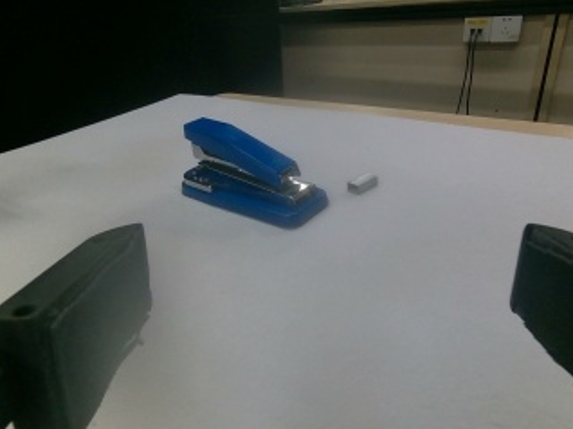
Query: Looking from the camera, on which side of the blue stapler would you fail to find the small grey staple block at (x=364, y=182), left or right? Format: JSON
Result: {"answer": "left"}
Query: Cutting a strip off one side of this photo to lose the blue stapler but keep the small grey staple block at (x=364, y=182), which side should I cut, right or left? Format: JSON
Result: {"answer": "left"}
